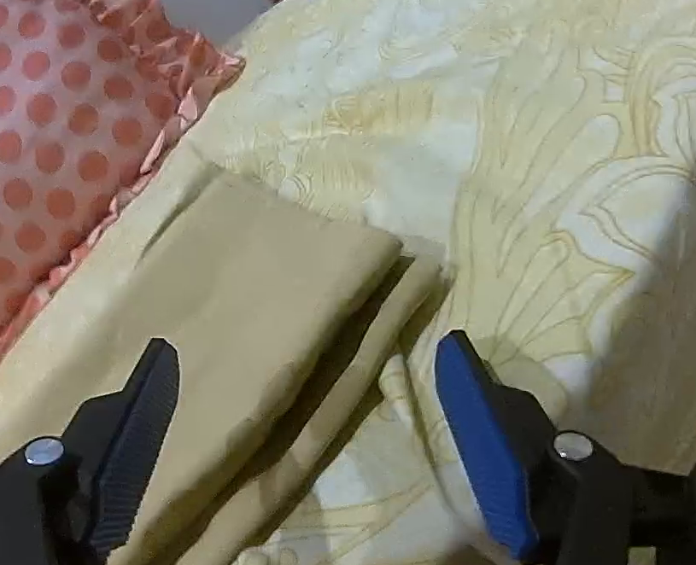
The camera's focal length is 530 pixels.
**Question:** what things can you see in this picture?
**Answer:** there's a folded tan cloth, a pink dotted pillow with a frilly edge, and a pale yellow patterned bedspread.

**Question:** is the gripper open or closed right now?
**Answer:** it's open

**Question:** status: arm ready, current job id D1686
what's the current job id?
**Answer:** the current job id is D1686.

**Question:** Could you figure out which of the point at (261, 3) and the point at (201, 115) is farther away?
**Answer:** the point at (261, 3)

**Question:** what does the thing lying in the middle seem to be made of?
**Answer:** soft fabric

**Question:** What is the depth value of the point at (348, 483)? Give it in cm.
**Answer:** about 13.3 cm

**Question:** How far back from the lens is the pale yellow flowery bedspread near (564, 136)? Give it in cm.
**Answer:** about 14.7 cm

